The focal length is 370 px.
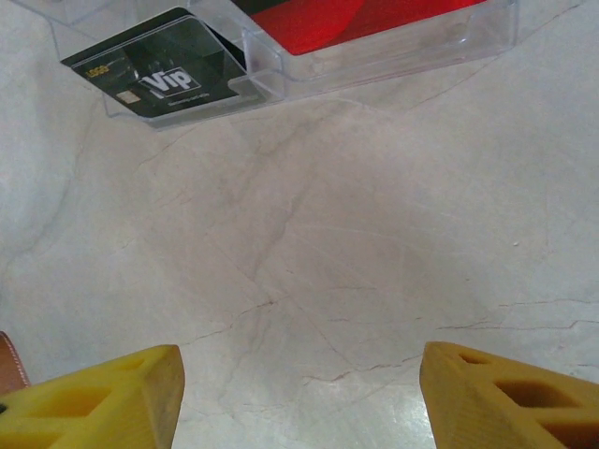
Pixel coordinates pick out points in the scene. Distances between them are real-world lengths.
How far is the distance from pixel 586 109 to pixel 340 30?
9.6 cm

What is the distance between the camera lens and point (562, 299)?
5.46 inches

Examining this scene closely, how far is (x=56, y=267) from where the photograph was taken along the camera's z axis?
314 mm

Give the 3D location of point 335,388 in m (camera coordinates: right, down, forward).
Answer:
(0.021, 0.086, 0.194)

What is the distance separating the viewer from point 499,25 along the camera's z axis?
5.32 inches

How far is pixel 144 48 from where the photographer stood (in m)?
0.163

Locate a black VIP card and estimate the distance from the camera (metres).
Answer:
(155, 79), 0.182 metres

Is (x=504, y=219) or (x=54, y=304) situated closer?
(x=504, y=219)

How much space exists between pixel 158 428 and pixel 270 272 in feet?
0.415

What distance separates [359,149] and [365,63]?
37mm

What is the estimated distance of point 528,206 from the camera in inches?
5.49

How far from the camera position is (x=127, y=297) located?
0.271 meters

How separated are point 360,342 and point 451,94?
12.1 centimetres

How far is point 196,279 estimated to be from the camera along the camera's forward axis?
23.3cm

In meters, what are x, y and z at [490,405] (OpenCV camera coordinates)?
(0.033, 0.031, 0.062)

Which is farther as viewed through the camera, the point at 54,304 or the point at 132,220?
the point at 54,304

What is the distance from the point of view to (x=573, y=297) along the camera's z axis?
0.137 m

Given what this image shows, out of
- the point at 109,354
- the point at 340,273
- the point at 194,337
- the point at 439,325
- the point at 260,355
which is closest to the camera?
the point at 439,325

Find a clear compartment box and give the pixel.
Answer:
(281, 57)
